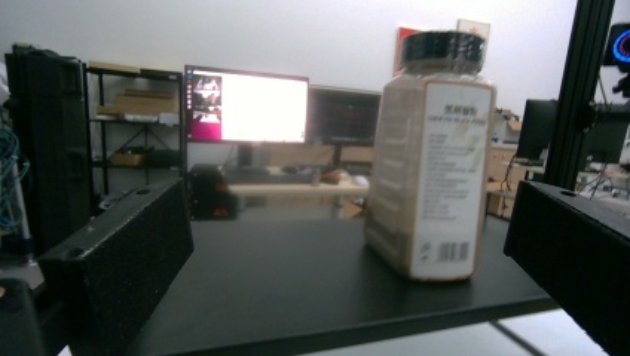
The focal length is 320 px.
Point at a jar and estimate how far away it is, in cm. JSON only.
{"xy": [433, 156], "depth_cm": 23.0}
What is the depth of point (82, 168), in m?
1.974
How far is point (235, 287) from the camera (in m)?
0.215
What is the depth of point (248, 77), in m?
1.587
